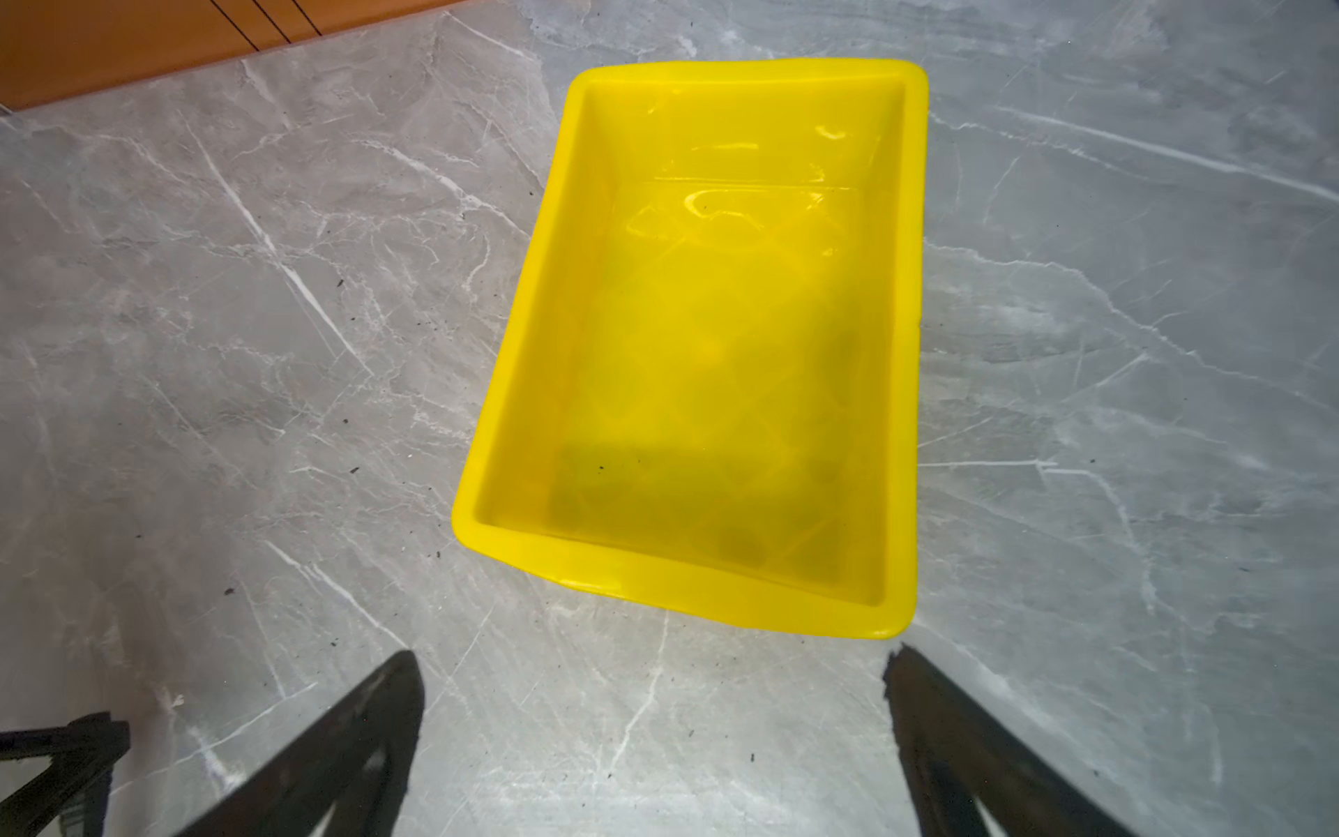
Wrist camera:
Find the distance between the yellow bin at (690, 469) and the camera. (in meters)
0.255
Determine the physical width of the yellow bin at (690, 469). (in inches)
6.9
